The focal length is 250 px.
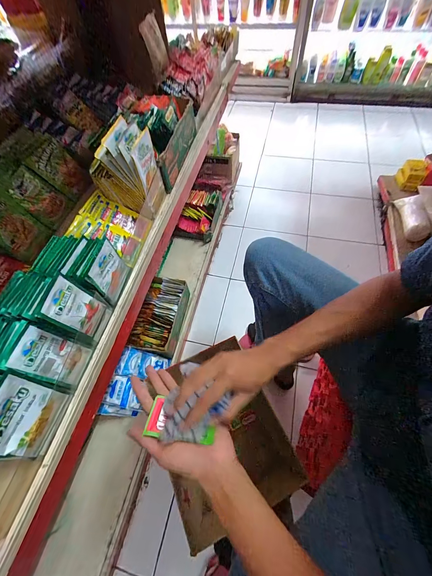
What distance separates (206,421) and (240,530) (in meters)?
0.118

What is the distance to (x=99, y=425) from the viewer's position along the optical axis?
692 millimetres

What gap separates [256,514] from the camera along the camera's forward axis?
29.3 centimetres

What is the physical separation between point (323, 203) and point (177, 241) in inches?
31.49

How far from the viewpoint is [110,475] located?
2.117 ft

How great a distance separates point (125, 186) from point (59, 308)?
0.268 meters

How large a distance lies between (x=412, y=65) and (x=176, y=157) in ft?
5.791

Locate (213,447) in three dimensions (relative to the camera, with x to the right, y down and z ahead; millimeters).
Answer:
(-3, 212, 325)

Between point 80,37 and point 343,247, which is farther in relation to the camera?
point 343,247

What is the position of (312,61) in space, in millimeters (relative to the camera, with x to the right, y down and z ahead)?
(585, -1378, 1492)

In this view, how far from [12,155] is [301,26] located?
1.741m

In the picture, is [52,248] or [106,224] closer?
[52,248]

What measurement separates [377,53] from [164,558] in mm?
2470

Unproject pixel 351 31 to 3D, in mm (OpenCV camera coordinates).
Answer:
(770, -1456, 1390)

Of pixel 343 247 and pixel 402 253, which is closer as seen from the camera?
pixel 402 253

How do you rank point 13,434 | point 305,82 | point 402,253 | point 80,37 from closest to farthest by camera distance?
1. point 13,434
2. point 80,37
3. point 402,253
4. point 305,82

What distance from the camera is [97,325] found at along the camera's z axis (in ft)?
1.277

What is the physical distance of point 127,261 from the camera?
1.539ft

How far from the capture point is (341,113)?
5.328ft

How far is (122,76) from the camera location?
2.686 ft

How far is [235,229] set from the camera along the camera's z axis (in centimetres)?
117.1

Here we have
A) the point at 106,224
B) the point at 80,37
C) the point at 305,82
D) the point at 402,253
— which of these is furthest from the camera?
the point at 305,82

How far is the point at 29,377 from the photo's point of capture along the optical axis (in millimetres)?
324
